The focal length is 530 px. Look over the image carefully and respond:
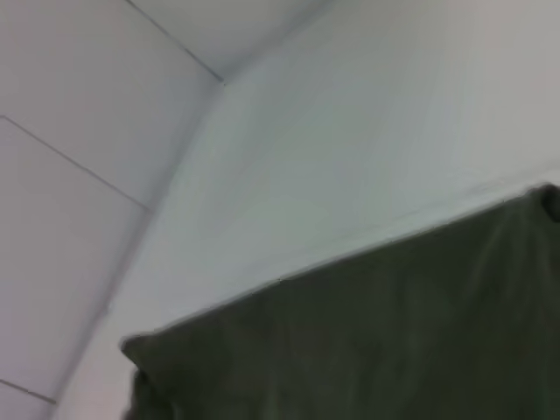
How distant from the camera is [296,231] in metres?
0.588

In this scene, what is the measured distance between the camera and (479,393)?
32.0cm

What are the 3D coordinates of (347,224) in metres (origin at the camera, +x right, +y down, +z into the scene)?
(0.062, 0.012, 0.520)

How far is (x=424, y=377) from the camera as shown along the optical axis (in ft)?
1.165

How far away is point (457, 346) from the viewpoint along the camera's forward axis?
350 mm

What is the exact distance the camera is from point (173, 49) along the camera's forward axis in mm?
1184

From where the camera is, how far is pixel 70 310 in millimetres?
916

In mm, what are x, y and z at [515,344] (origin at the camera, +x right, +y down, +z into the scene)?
(137, 79, 319)

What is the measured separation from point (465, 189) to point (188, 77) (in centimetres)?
89.6

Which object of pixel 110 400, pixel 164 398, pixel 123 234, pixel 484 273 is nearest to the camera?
pixel 484 273

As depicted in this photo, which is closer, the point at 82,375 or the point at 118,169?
the point at 82,375

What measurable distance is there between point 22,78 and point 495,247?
89.1cm

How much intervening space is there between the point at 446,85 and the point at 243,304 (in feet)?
1.025

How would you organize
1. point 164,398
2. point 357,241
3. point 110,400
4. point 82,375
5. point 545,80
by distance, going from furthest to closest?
1. point 82,375
2. point 110,400
3. point 164,398
4. point 357,241
5. point 545,80

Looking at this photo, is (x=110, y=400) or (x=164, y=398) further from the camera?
(x=110, y=400)

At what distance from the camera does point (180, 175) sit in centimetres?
103.9

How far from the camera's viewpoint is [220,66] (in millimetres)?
1218

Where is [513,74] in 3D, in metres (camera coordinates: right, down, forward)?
(0.199, -0.120, 0.468)

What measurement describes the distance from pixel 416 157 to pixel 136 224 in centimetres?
68.2

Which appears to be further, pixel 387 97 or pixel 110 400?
pixel 110 400

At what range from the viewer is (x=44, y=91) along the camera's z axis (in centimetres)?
97.9

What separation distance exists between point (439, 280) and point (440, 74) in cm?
25.7

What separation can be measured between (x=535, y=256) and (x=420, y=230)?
10.7 cm
